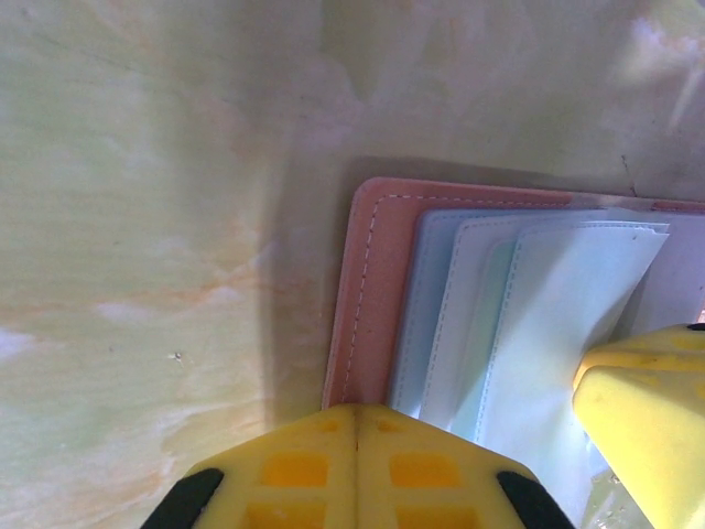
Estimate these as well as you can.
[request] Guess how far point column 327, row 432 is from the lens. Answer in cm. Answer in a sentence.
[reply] The distance from the camera to point column 327, row 432 is 8 centimetres.
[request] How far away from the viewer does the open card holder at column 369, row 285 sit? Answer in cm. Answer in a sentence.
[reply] The depth of the open card holder at column 369, row 285 is 8 centimetres.
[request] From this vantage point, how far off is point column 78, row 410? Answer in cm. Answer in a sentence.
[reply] In this image, the depth of point column 78, row 410 is roughly 7 centimetres.
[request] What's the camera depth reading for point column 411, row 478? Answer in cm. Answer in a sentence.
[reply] The distance between the camera and point column 411, row 478 comes out to 7 centimetres.
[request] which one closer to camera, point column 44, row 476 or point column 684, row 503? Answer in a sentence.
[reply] Of point column 44, row 476 and point column 684, row 503, the camera is closer to point column 44, row 476.
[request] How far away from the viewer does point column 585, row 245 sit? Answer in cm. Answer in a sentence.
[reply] Point column 585, row 245 sits 10 centimetres from the camera.
